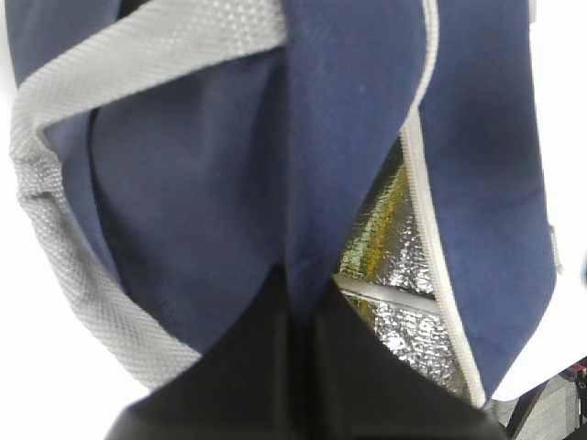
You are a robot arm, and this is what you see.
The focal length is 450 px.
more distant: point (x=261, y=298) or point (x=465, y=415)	point (x=261, y=298)
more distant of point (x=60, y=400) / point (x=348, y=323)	point (x=60, y=400)
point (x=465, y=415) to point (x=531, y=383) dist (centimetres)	42.2
